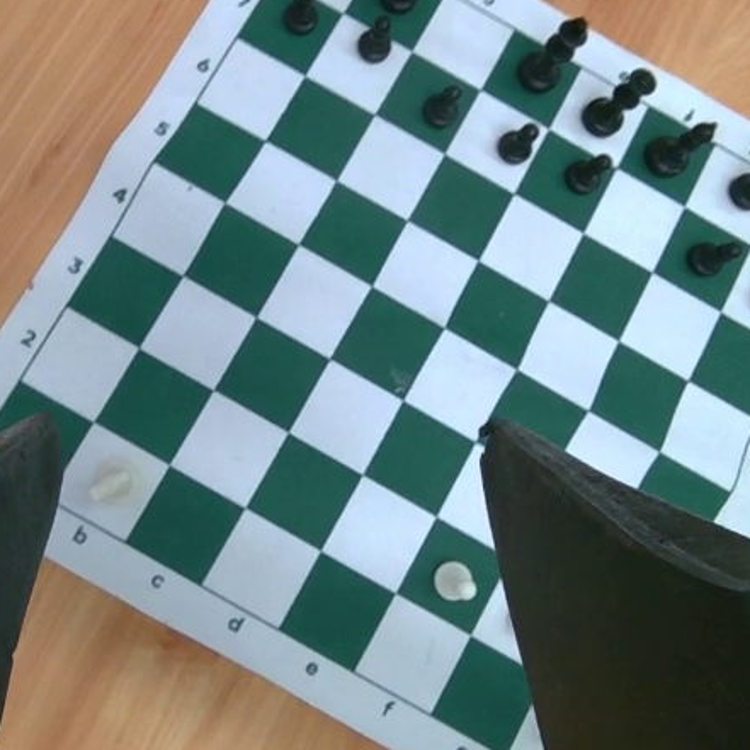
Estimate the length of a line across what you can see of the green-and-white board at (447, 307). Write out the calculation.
Actual span ≈ 33.4 cm
Edge pixels: (244, 663), (603, 36)
Span in pixels = √((603 - 244)² + (663 - 36)²) = 723 px
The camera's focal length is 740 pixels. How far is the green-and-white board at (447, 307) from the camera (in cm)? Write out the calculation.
Distance from the camera = focal length · actual span / span in pixels = 740 · 33.4 / 723 = 34.2 cm
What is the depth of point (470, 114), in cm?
34.4
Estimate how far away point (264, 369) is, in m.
0.322
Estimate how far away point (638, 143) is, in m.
0.348
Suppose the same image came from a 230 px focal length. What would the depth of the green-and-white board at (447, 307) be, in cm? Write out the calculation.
Distance from the camera = focal length · actual span / span in pixels = 230 · 33.4 / 723 = 10.6 cm
